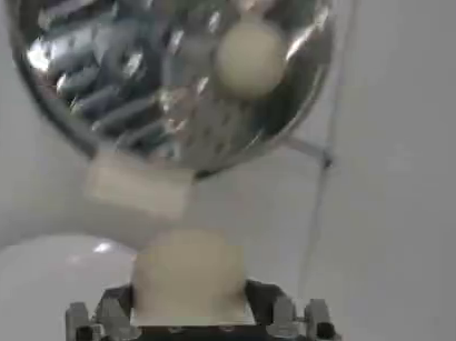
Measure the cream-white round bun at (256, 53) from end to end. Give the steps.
Real size ≈ 8.0 cm
Edges: (224, 86), (279, 31)
Size in the image = sqrt((279 - 224)^2 + (86 - 31)^2) = 78 px
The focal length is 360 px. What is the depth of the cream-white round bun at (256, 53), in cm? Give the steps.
Depth = focal length * real size / size in the image = 360 * 8.0 / 78 = 36.9 cm
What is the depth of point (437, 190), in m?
0.651
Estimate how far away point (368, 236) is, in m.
0.601
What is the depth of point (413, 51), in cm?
66.2
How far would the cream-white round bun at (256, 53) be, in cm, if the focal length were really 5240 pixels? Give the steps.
Depth = focal length * real size / size in the image = 5240 * 8.0 / 78 = 537.4 cm
